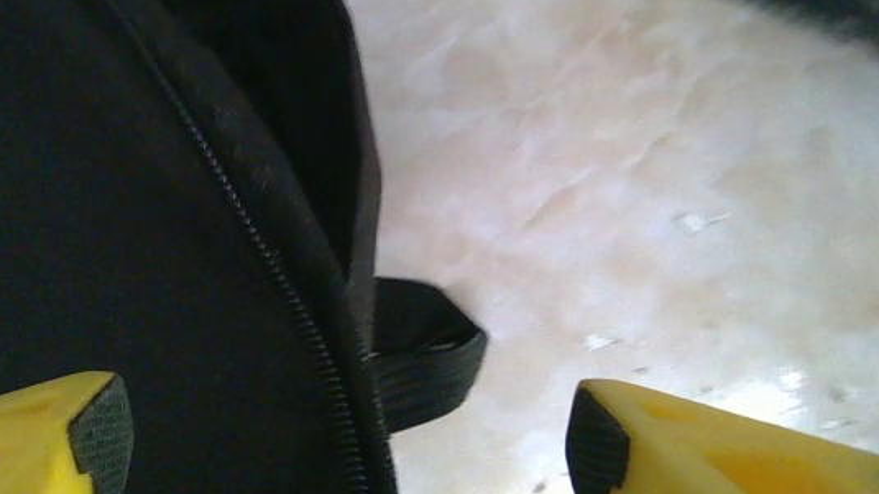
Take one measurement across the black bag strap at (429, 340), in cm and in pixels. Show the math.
True span ≈ 4.4 cm
Edges: (425, 422), (433, 287)
Span in pixels = √((433 - 425)² + (422 - 287)²) = 135 px
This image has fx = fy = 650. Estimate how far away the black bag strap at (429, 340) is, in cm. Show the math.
Depth = focal length × true span / span in pixels = 650 × 4.4 / 135 = 21.2 cm
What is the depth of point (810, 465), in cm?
6.7
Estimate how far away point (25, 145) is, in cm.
14.9
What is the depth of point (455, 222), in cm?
21.9
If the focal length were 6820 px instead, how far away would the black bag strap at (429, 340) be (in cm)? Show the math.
Depth = focal length × true span / span in pixels = 6820 × 4.4 / 135 = 222.3 cm
